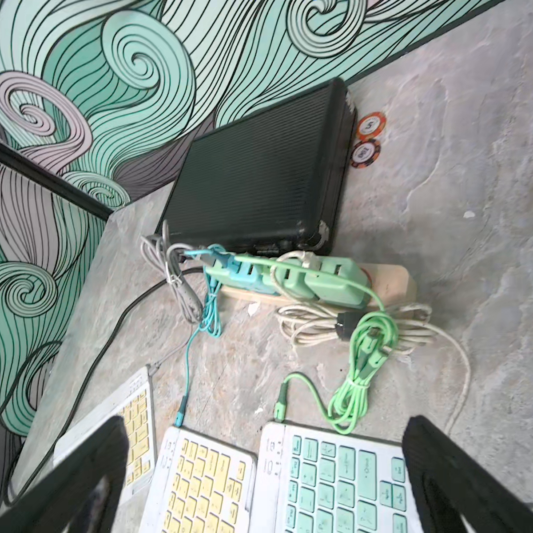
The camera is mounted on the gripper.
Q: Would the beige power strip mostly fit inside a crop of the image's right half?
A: yes
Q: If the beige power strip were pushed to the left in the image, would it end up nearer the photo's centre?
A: yes
